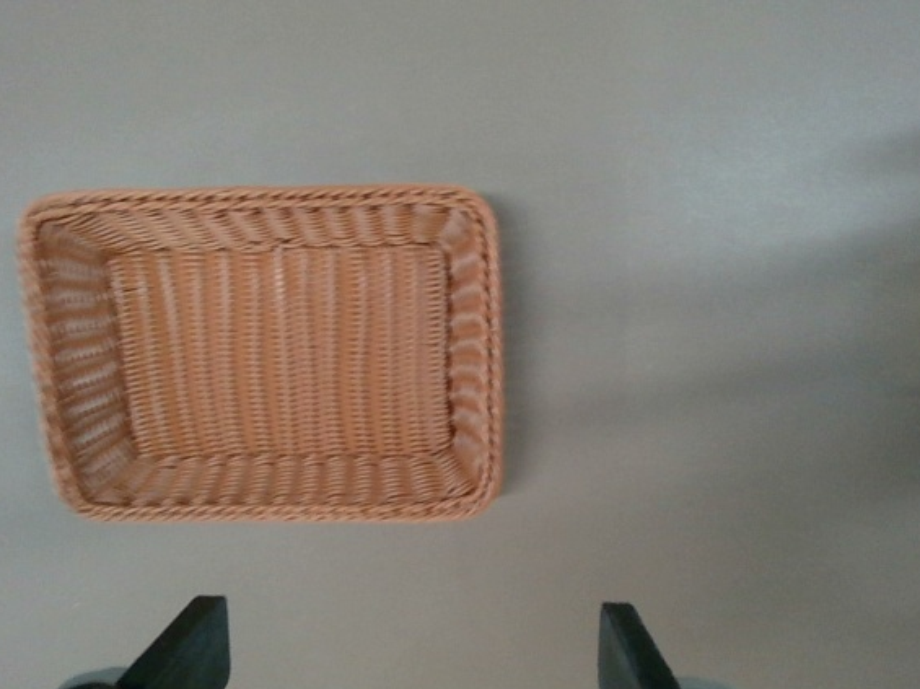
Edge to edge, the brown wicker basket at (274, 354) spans 25 centimeters.
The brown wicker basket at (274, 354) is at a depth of 52 centimeters.
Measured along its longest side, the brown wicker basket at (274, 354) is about 35 centimeters.
